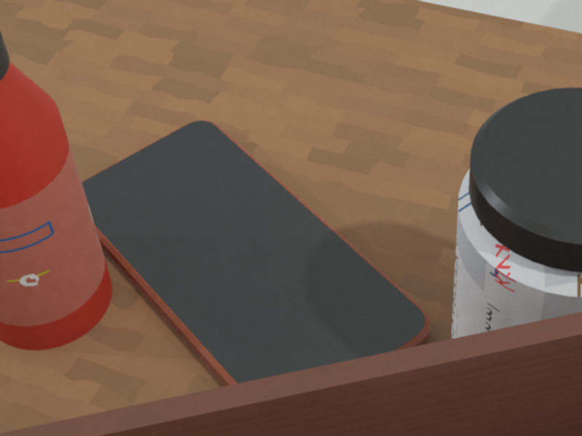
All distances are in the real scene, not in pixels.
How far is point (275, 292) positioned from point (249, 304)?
0.011 meters

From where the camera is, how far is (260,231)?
429 mm

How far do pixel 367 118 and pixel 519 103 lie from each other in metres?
0.169

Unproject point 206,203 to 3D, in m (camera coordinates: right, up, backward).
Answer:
(-0.034, 0.006, -0.441)

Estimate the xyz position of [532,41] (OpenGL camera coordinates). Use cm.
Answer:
(11.1, 8.1, -50.7)

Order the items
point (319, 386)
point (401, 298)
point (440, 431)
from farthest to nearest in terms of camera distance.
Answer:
point (401, 298)
point (440, 431)
point (319, 386)

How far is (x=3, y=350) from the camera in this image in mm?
409

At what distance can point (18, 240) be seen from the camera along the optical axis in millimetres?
364

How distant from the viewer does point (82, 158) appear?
1.564 ft

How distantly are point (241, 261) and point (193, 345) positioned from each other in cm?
4.0

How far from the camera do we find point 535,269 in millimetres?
294

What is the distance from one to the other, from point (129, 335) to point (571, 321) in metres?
0.202

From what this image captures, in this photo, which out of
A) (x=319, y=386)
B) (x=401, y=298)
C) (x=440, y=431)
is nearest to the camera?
(x=319, y=386)

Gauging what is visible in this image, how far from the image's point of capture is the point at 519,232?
0.287 m

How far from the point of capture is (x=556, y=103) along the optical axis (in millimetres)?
313

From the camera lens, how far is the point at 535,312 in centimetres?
30.1

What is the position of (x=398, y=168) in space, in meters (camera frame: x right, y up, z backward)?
(0.045, 0.020, -0.458)

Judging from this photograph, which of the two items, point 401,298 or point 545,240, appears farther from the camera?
point 401,298

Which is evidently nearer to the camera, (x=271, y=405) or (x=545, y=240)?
(x=271, y=405)

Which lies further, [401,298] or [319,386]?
[401,298]

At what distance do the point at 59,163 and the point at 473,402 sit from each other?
16.7 centimetres

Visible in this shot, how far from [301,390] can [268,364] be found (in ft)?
0.467

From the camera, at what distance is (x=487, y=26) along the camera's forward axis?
517 millimetres
